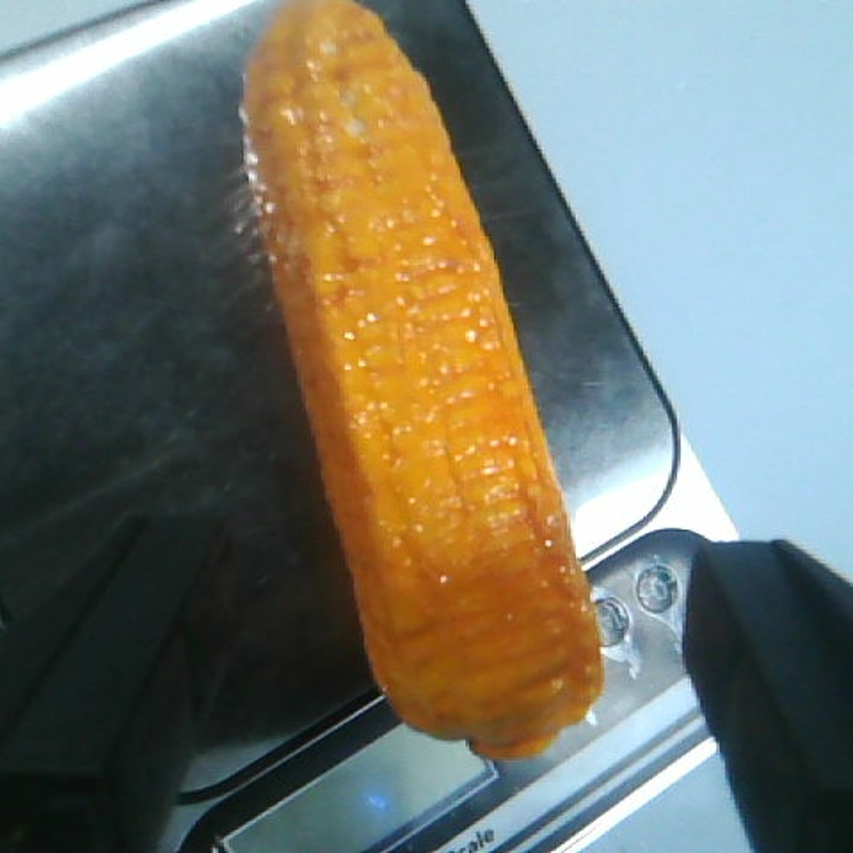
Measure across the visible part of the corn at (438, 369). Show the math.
True span ~ 3.7 cm
Edge pixels: (306, 404), (517, 350)
Span in pixels = sqrt((517 - 306)**2 + (404 - 350)**2) = 218 px
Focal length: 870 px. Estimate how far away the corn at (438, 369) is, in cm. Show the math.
Depth = focal length * true span / span in pixels = 870 * 3.7 / 218 = 14.8 cm
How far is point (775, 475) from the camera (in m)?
0.239
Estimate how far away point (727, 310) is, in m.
0.241
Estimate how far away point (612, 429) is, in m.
0.187
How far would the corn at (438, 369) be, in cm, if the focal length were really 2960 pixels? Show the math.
Depth = focal length * true span / span in pixels = 2960 * 3.7 / 218 = 50.2 cm
